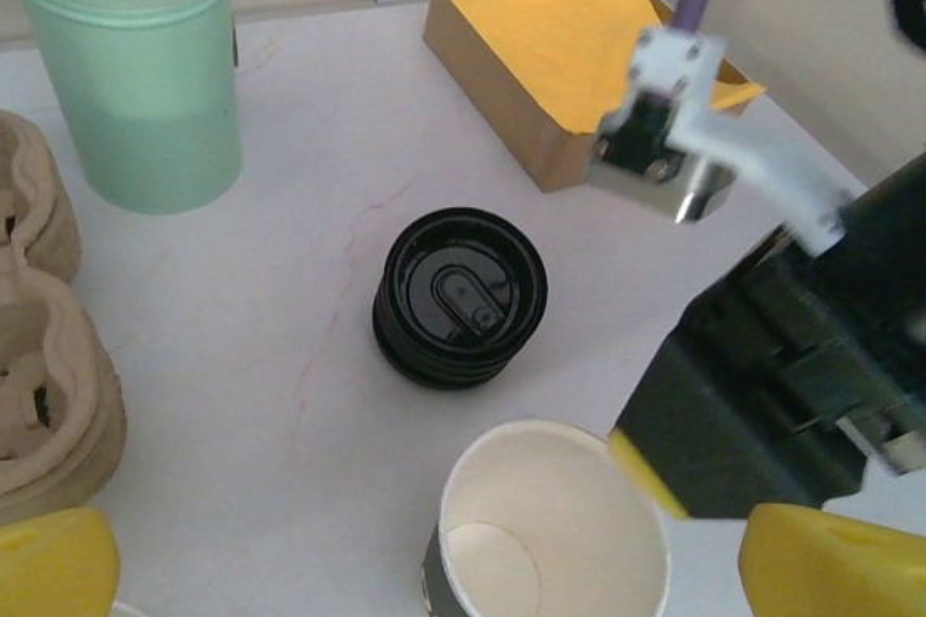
With a dark bar growing down from the image's top, would the takeout coffee cup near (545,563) stay uncovered longer than the black lid?
Yes.
If you scatter-plot the objects' pixel coordinates on matplotlib's default y-up axes without inverting them, which of the black lid or the takeout coffee cup is plotted lower?
The black lid.
